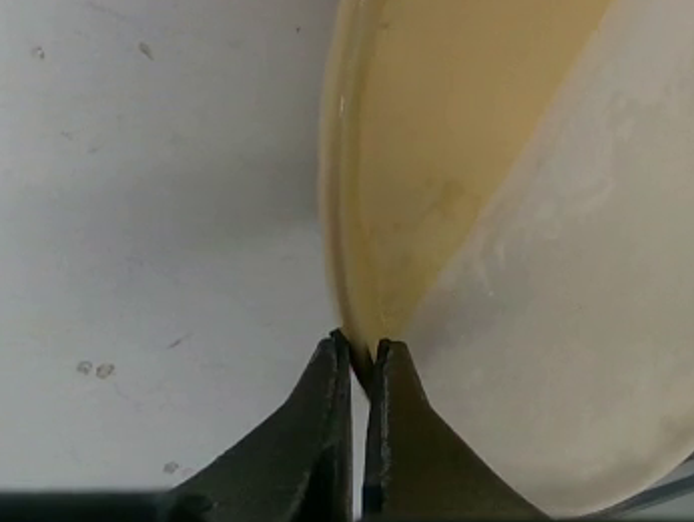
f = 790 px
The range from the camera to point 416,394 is 4 inches.
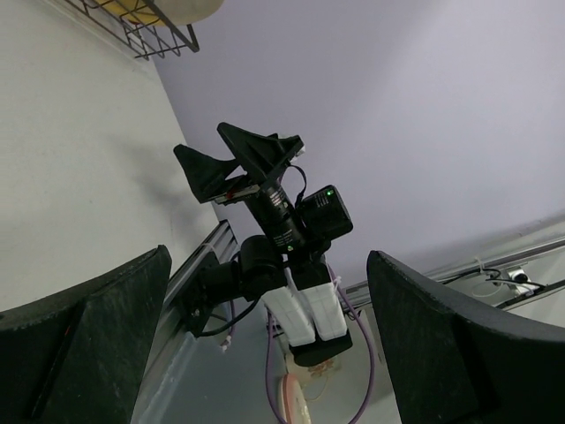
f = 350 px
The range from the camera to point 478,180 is 31 inches.
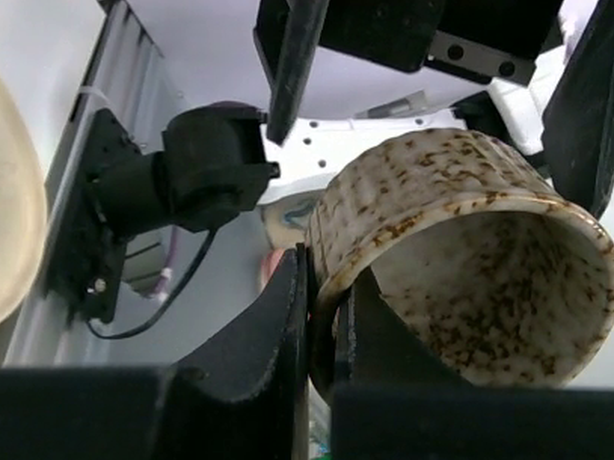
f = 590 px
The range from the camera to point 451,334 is 7 inches.
